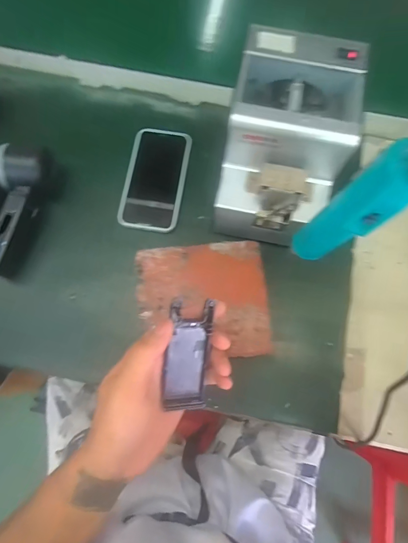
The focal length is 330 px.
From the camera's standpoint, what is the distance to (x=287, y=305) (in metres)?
0.435

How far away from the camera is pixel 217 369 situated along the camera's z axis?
29.1 centimetres

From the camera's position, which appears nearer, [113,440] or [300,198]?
[113,440]

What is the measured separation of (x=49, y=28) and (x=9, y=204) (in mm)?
543

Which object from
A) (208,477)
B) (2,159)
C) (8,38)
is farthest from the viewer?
(8,38)

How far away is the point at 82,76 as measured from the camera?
484 millimetres

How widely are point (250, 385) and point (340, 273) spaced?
0.184 m

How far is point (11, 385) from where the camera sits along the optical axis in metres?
0.840

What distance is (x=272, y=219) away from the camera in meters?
0.364

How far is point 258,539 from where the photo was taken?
42.4 centimetres

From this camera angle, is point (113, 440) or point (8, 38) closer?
point (113, 440)

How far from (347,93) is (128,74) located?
1.090ft

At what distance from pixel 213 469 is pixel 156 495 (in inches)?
3.84

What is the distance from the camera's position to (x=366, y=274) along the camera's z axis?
1.384ft

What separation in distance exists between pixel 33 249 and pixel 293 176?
1.071 feet

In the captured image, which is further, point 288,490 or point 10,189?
point 288,490

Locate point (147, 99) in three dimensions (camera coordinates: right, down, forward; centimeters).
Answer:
(-8.2, -24.9, 47.8)

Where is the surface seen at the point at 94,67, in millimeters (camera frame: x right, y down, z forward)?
(-168, -311, 505)

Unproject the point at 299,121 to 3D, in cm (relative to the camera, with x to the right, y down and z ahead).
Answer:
(8.8, -13.9, 30.5)

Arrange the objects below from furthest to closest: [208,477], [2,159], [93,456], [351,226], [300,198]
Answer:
[208,477], [2,159], [300,198], [93,456], [351,226]

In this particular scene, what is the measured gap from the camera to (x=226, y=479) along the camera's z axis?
480mm

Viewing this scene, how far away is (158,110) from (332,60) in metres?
0.238

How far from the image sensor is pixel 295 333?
0.425 m
